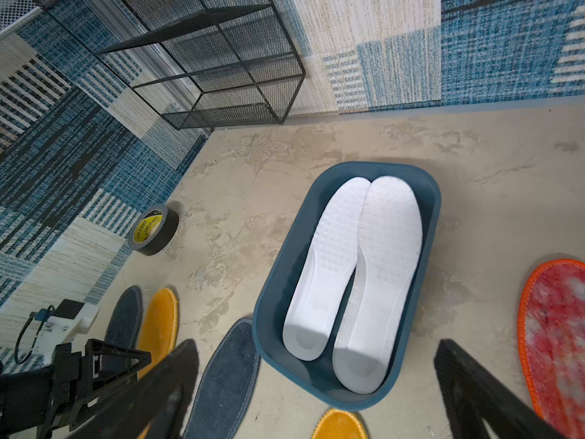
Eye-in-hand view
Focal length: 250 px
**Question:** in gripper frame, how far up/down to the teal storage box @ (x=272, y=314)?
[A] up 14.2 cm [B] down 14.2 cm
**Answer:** B

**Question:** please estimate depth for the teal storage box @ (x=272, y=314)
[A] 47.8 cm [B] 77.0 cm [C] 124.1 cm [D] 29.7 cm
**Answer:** D

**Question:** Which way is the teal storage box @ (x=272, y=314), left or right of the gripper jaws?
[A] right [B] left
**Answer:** B

